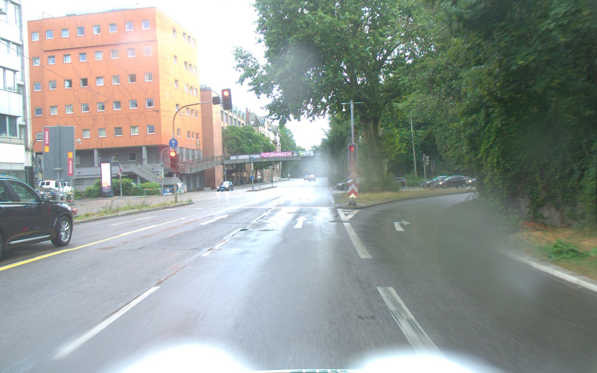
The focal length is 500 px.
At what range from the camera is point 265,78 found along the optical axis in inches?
1474

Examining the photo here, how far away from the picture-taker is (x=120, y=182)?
224 feet

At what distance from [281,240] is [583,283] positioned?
6.94m

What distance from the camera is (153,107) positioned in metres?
79.5

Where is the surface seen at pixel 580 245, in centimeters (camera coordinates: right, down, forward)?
(498, 106, 902)

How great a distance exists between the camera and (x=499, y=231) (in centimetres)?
1387

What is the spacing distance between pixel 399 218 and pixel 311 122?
75.9ft

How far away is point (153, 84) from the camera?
260ft

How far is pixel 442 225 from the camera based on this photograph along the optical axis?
59.9ft

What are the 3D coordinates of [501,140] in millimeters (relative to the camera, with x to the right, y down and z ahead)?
(6436, -1345, 16337)

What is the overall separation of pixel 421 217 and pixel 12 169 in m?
33.0

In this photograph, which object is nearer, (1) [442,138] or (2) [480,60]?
(2) [480,60]

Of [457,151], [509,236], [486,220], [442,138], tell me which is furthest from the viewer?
[442,138]

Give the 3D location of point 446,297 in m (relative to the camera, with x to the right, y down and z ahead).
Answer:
(1.88, 1.42, 6.62)

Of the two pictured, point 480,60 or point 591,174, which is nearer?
point 591,174

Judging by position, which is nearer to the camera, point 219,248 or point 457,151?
point 219,248

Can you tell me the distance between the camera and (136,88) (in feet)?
262

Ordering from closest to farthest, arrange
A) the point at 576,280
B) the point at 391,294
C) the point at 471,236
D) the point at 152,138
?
the point at 391,294 → the point at 576,280 → the point at 471,236 → the point at 152,138

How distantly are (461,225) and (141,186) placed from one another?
58304 millimetres

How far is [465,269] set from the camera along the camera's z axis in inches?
342

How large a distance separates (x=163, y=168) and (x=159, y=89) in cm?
1178

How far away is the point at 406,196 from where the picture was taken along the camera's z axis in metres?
36.8

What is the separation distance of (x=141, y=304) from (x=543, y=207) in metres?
13.8
